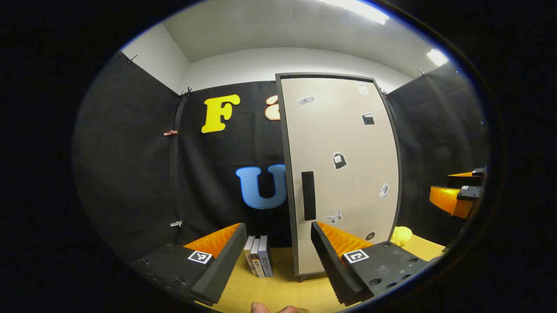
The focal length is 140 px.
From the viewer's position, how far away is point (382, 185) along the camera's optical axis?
340 millimetres

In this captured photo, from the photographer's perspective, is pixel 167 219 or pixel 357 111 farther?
pixel 167 219

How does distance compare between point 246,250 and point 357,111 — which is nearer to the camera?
point 357,111

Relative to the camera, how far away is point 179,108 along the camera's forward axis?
33.25 inches

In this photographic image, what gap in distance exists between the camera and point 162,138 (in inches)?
27.81

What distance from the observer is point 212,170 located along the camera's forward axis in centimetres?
82.9

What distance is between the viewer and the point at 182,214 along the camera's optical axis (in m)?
0.732

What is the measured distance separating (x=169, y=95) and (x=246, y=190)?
3.322 ft

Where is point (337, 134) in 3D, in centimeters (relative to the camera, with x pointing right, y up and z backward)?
(16.9, 7.5, -36.3)

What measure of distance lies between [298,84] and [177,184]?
96.2 centimetres

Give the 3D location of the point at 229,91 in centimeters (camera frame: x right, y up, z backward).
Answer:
(-36.9, 58.4, -90.5)

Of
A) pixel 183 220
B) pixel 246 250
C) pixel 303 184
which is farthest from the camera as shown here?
pixel 183 220

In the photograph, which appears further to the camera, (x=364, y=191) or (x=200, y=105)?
(x=200, y=105)

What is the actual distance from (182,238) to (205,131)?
907 millimetres

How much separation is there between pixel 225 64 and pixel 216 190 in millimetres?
1259

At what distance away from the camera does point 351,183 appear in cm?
34.7

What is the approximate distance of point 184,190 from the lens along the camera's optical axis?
779mm

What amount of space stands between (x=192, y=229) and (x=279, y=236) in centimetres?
62.8

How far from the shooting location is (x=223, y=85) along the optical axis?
91.2cm

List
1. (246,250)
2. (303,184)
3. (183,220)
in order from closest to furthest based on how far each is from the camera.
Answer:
(303,184)
(246,250)
(183,220)

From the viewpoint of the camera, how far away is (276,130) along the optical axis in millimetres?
878

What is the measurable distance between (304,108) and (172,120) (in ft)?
3.255

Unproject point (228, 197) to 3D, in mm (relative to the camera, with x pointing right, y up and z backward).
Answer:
(-310, -280, -815)
